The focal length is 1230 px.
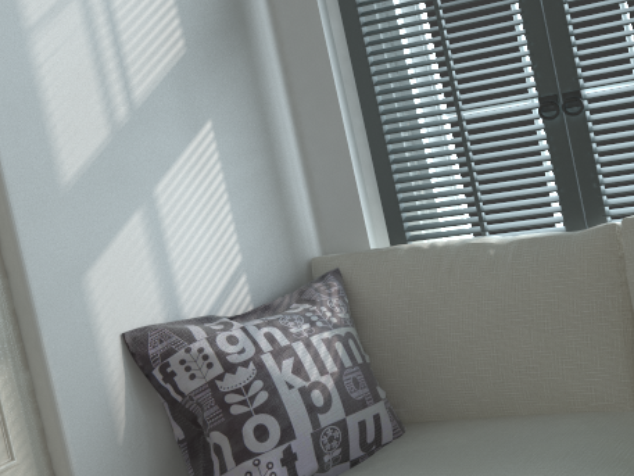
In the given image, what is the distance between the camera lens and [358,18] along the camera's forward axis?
2.43 meters

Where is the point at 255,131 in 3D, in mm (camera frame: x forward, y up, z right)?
(2472, 214, -121)

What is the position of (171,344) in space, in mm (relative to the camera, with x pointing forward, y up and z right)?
(2141, -178, -243)

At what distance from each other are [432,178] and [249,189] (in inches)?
14.2

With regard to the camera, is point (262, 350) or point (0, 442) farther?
point (262, 350)

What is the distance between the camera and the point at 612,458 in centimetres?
198

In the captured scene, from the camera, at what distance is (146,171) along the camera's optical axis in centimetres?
221

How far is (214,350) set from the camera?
215 centimetres

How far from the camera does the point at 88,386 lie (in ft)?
6.72

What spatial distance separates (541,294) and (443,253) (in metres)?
0.24

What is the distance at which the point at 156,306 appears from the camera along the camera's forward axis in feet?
7.20

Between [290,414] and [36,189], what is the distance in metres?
0.57

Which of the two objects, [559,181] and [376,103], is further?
[376,103]

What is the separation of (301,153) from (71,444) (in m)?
0.84

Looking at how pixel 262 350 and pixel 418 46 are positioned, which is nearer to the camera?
pixel 262 350

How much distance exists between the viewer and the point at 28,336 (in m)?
1.99

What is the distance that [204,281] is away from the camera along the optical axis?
230cm

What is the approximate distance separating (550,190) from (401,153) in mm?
359

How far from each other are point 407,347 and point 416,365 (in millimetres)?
39

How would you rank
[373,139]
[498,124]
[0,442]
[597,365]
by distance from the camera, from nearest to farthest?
1. [0,442]
2. [597,365]
3. [498,124]
4. [373,139]

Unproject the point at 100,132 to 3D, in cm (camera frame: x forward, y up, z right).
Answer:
(212, 18, -36)

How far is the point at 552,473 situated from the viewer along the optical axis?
1.94 metres

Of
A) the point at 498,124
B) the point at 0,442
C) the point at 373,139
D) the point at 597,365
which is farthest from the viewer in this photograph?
the point at 373,139
